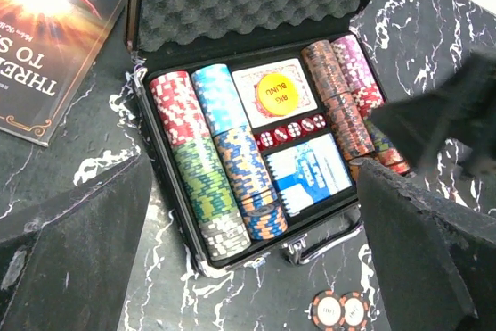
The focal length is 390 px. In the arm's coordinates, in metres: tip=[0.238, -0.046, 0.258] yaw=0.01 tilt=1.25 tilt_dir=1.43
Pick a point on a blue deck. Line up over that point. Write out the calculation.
Blue deck: pixel (308, 174)
Spot straight below the gripper: (143, 219)
Gap right in the image ~ 0.165 m
Gap up in the image ~ 0.052 m
Image right, in the arm's axes = (cos(yaw), sin(yaw)) = (cos(0.01), sin(0.01)) = (1.000, 0.010)
Image up, in the arm's axes = (-sin(yaw), cos(yaw)) = (-0.010, 1.000)
Move = gap right * image right + gap up * image up = 0.165 * (1.000, 0.010) + 0.052 * (-0.010, 1.000) = (0.164, 0.054) m
Target = tip + move = (0.238, -0.046) + (0.164, 0.054) = (0.402, 0.008) m
Length of the move = sqrt(0.164**2 + 0.054**2) = 0.173 m
Lined up before the move (within 0.02 m)? 0.173 >= 0.02, so no
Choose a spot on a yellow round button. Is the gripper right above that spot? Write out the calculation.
Yellow round button: pixel (272, 94)
Spot straight below the gripper: (143, 219)
Gap right in the image ~ 0.117 m
Gap up in the image ~ 0.135 m
Image right, in the arm's axes = (cos(yaw), sin(yaw)) = (cos(0.01), sin(0.01)) = (1.000, 0.010)
Image up, in the arm's axes = (-sin(yaw), cos(yaw)) = (-0.010, 1.000)
Move = gap right * image right + gap up * image up = 0.117 * (1.000, 0.010) + 0.135 * (-0.010, 1.000) = (0.116, 0.136) m
Target = tip + move = (0.238, -0.046) + (0.116, 0.136) = (0.354, 0.090) m
Length of the move = sqrt(0.116**2 + 0.136**2) = 0.179 m
Lined up (within 0.02 m)? 0.179 >= 0.02, so no
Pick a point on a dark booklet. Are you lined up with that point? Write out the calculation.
Dark booklet: pixel (3, 19)
Spot straight below the gripper: (143, 219)
Gap right in the image ~ -0.145 m
Gap up in the image ~ 0.170 m
Image right, in the arm's axes = (cos(yaw), sin(yaw)) = (cos(0.01), sin(0.01)) = (1.000, 0.010)
Image up, in the arm's axes = (-sin(yaw), cos(yaw)) = (-0.010, 1.000)
Move = gap right * image right + gap up * image up = -0.145 * (1.000, 0.010) + 0.170 * (-0.010, 1.000) = (-0.147, 0.169) m
Target = tip + move = (0.238, -0.046) + (-0.147, 0.169) = (0.091, 0.123) m
Length of the move = sqrt((-0.147)**2 + 0.169**2) = 0.224 m
Lined up (within 0.02 m)? 0.224 >= 0.02, so no
